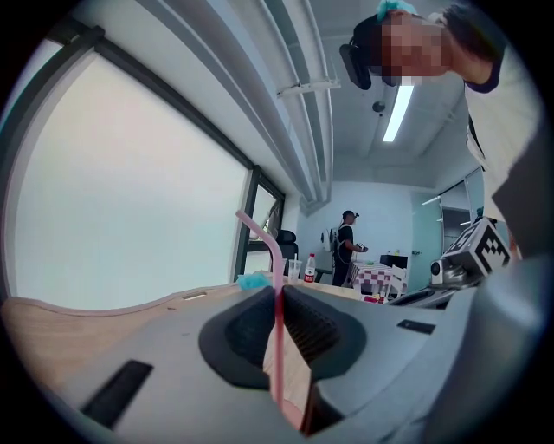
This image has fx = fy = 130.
> The person seen at [345, 247] and the spot at [325, 214]: distance? (Use "none" if it's out of view.)
0.96 metres
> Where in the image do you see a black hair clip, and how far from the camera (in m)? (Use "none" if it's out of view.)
none
